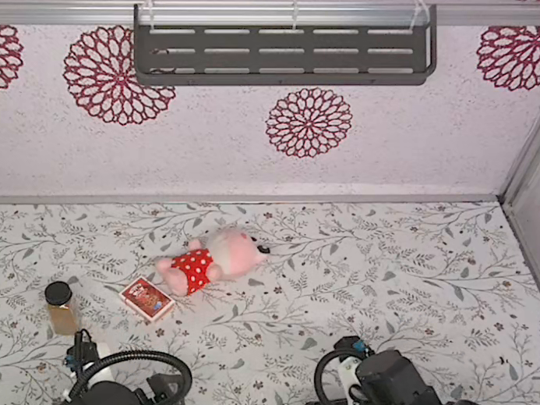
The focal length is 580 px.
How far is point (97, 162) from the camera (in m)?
1.205
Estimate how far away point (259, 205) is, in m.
1.247
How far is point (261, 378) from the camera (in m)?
0.972
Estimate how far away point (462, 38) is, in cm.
101.2
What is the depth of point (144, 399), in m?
0.685
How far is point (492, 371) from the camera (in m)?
0.982
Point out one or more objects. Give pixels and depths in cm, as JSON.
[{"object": "red playing card box", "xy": [146, 297], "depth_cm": 105.5}, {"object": "brown spice jar black lid", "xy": [64, 317], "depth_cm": 98.0}]
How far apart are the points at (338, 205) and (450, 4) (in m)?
0.433
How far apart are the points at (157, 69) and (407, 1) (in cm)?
43.6
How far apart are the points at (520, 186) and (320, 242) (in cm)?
45.5
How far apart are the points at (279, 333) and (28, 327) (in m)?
0.448
